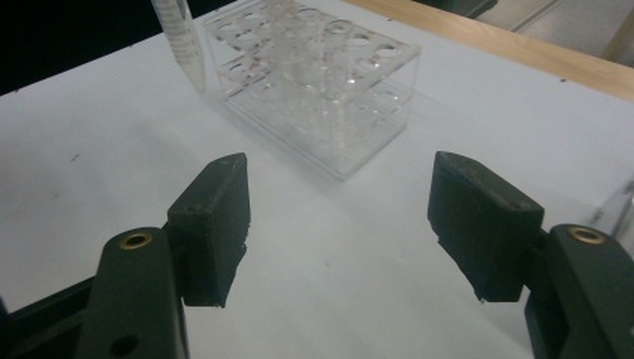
- range delta the spot at 248,106 minus the spot at 316,337: 5.1 inches
- range delta the spot at 68,156 minus the spot at 530,253: 7.9 inches
- the spot at 470,216-the spot at 262,214 closer to camera: the spot at 470,216
- depth to the spot at 495,18: 70.7 inches
- line length the spot at 68,156 to the spot at 262,214: 7.3 inches
